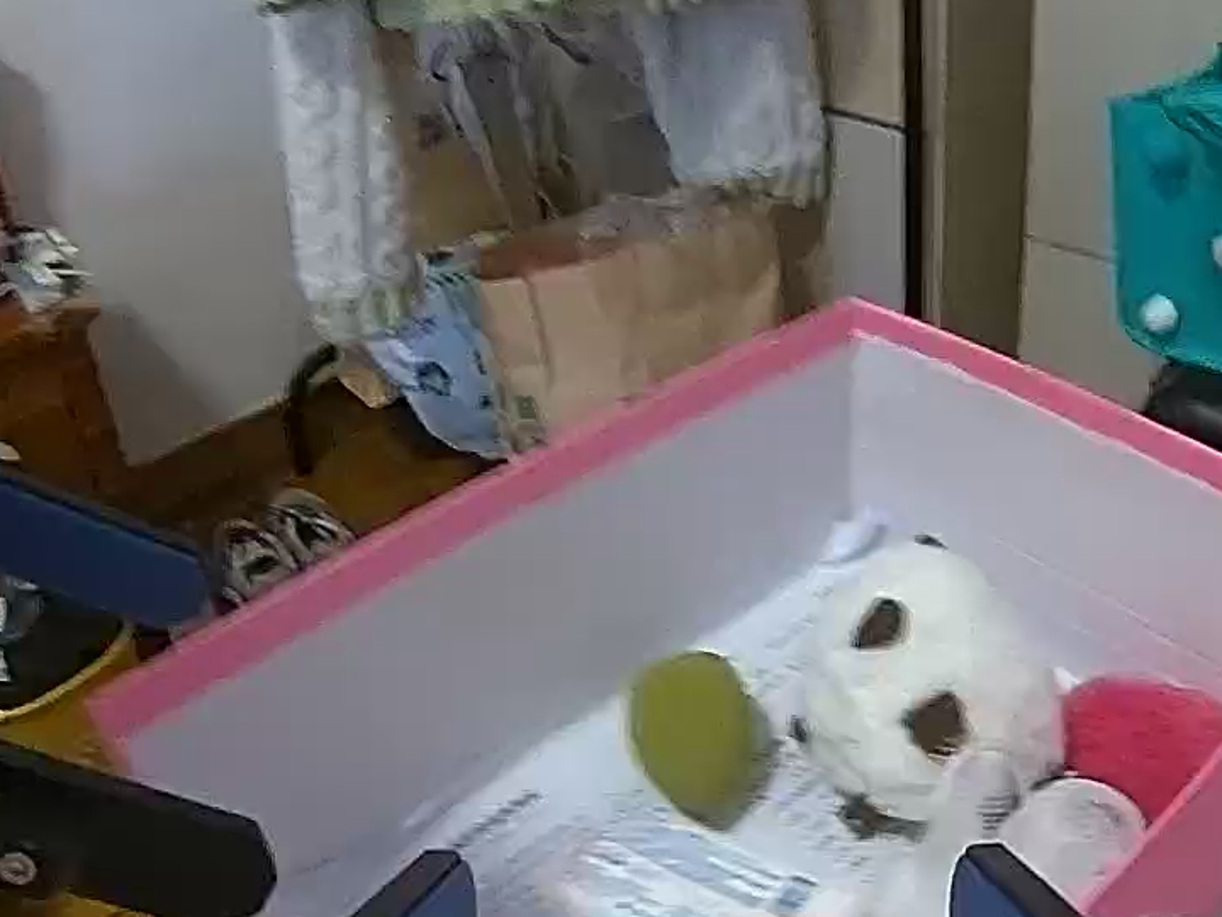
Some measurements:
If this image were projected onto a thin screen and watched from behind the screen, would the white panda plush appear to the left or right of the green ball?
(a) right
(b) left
b
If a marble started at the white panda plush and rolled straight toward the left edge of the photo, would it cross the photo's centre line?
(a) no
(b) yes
b
